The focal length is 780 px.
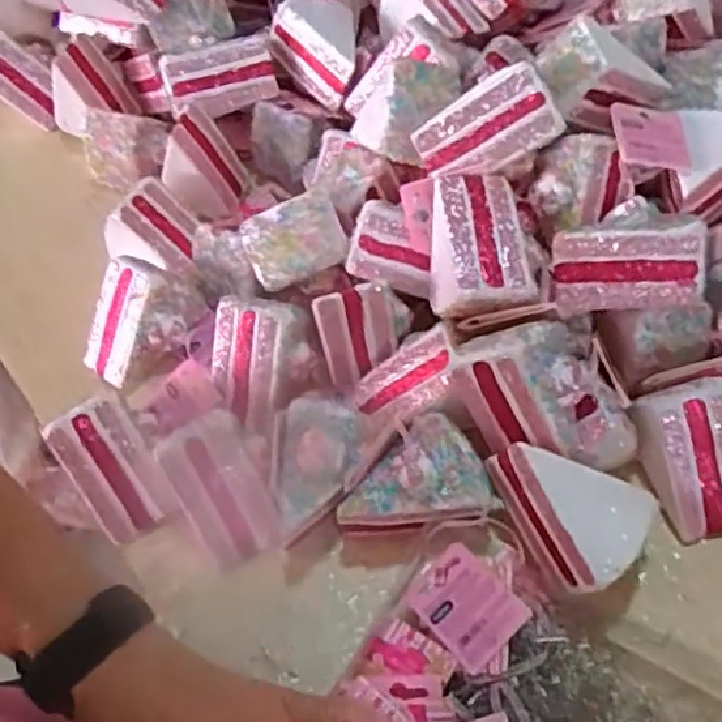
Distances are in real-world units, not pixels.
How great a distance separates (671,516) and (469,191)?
242 mm

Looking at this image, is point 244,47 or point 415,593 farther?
point 244,47

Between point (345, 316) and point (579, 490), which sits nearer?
point (579, 490)

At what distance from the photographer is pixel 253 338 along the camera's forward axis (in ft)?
1.775

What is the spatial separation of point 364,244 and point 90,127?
0.320m

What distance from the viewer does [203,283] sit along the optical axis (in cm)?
60.8

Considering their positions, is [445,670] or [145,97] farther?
[145,97]

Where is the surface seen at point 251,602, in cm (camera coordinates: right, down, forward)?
(-6.9, 15.2, 49.6)

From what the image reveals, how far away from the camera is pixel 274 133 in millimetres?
670

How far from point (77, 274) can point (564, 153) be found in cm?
43.2

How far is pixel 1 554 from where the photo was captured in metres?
0.387

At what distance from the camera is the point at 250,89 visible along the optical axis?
0.669 metres

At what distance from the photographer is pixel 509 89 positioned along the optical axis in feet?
1.679

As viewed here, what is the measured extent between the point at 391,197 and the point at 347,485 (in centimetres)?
21.9

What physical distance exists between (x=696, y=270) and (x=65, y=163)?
60.8 centimetres

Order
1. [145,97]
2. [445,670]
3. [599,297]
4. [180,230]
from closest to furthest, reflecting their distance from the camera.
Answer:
1. [445,670]
2. [599,297]
3. [180,230]
4. [145,97]

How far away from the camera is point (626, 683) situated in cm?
43.7

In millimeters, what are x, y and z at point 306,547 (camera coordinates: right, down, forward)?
(-35, 119, 504)

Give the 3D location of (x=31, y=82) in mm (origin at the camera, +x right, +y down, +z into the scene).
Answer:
(-334, -282, 790)

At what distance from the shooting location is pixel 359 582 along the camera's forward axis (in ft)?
1.642

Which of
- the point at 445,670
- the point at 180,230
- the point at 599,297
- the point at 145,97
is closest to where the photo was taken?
the point at 445,670

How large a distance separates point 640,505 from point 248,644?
9.84 inches

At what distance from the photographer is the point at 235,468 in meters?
0.491
